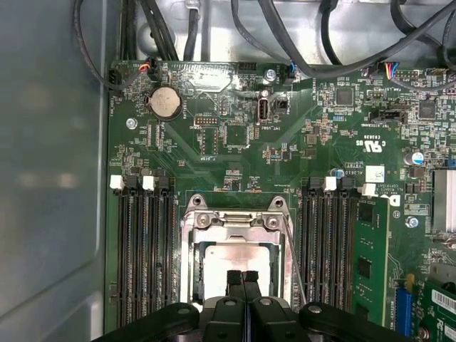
Question: When the chip @ [235, 255] is spotted after the round coin battery @ [164, 102] during a straight side-to-side glance across the photo, toward which side, left or right, is the glance moving?
Answer: right

Question: Scanning the photo from left to right, which object comes up first: the chip @ [235, 255] or the round coin battery @ [164, 102]?
Answer: the round coin battery

Question: Scanning the photo from top to bottom, which of the chip @ [235, 255] or the round coin battery @ [164, 102] would you reach first?
Answer: the round coin battery

